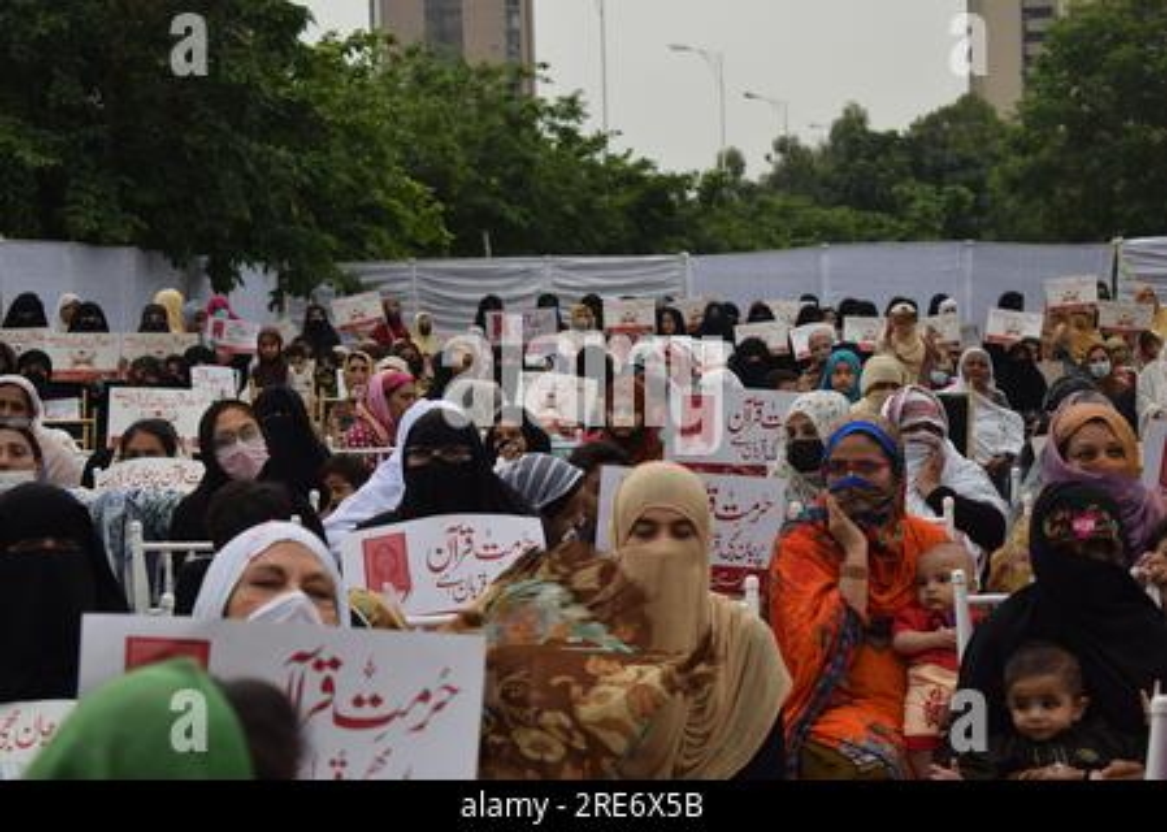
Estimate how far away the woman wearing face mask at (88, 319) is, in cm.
2101.6
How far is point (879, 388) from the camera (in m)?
13.203
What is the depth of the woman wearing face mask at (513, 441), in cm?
1235.2
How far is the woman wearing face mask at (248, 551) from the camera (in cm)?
533.2
